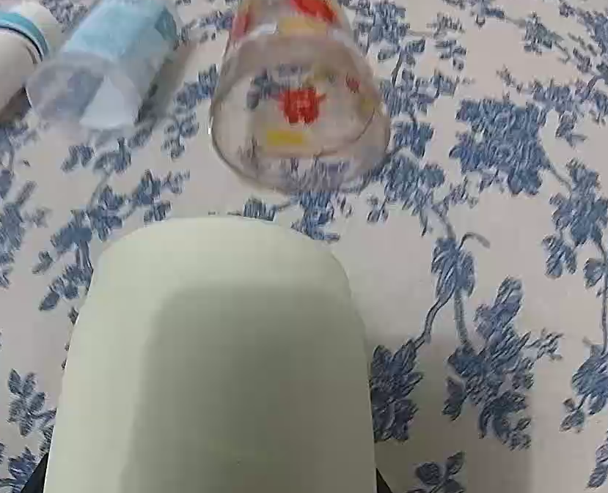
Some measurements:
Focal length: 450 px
(1) For this image, determine the depth of point 240,286.
A. 4.7in B. 2.3in C. 3.3in D. 6.8in
Solution: C
(2) For point 504,379 and point 219,243, whose distance to the camera is larger?
A. point 219,243 B. point 504,379
Solution: B
(3) what depth is point 543,299 at
A. 6.3in B. 9.7in
Solution: A
(4) Determine the distance from point 295,449 to point 576,344.
A. 5.4in B. 8.0in
Solution: A
(5) Please determine whether point 295,449 is closer to the camera than point 267,160.
A. No B. Yes
Solution: B
